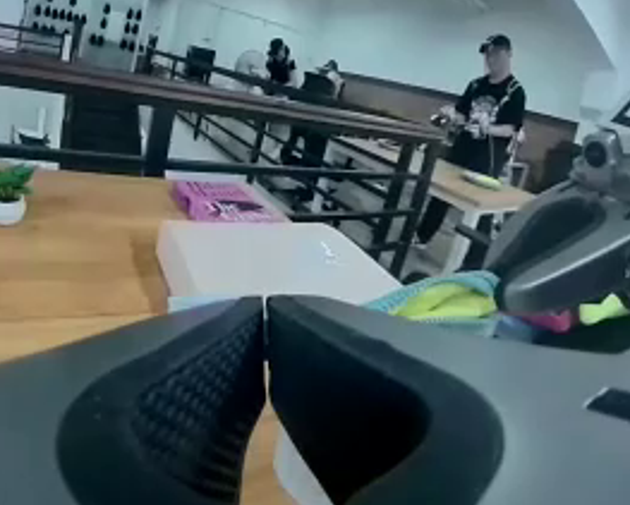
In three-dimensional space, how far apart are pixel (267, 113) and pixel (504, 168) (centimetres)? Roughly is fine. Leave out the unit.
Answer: 205
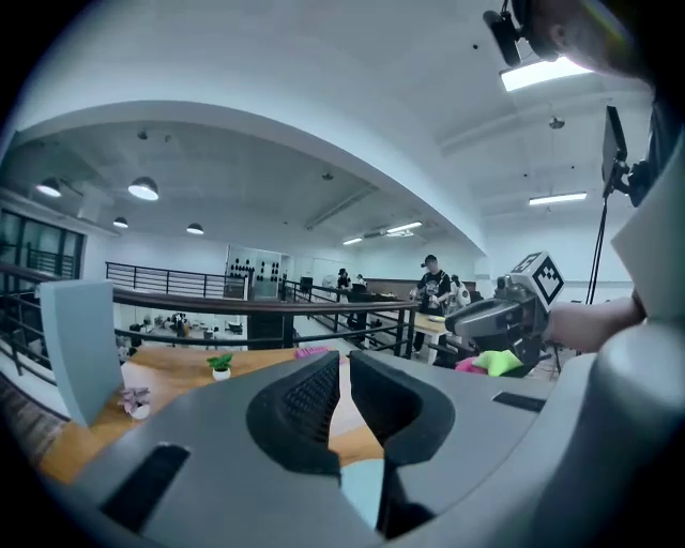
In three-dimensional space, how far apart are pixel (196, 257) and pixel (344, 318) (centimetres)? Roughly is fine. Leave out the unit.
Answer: 549
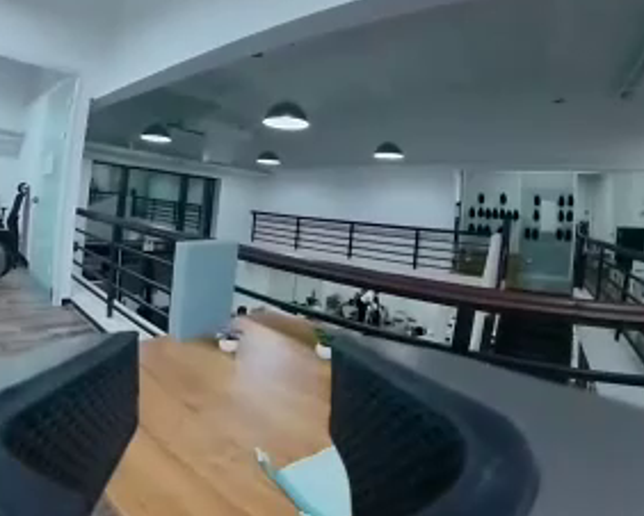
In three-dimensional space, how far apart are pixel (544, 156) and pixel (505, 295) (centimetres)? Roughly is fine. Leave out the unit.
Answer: 540
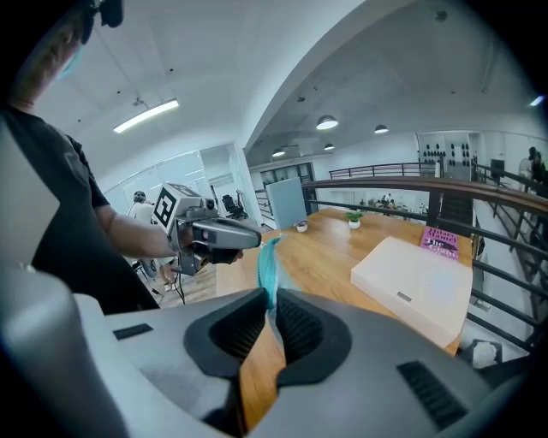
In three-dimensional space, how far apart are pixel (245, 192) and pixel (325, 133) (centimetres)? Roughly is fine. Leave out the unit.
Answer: 493
